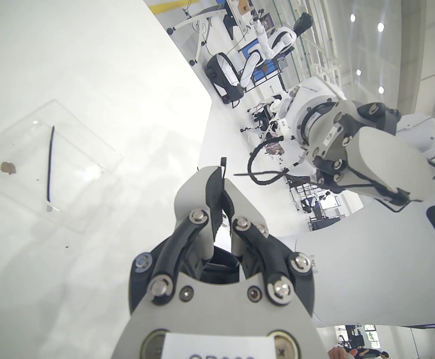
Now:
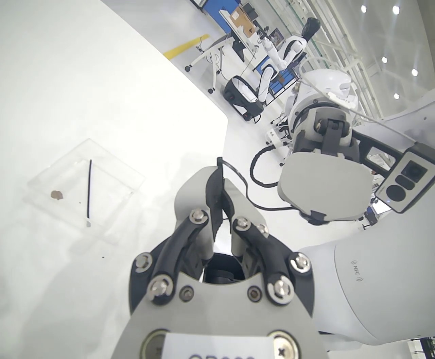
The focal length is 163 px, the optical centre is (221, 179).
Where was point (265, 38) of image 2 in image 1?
[258, 20]
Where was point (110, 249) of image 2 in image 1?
[76, 237]
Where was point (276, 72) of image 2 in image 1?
[262, 59]
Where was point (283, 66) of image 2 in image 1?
[270, 55]
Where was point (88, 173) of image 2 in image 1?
[48, 143]
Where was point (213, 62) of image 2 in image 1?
[200, 31]
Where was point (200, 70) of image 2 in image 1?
[184, 36]
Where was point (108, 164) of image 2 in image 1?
[74, 133]
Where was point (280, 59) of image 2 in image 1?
[268, 48]
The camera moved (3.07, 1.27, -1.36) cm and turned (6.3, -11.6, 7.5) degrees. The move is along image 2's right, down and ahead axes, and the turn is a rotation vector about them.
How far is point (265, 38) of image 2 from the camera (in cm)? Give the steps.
Same point in image 1: (258, 20)
Lens distortion: too large to triangulate
Depth ~ 190.0 cm
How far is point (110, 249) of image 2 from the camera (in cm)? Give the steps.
Same point in image 1: (76, 237)
Lens distortion: too large to triangulate
Depth ~ 20.9 cm
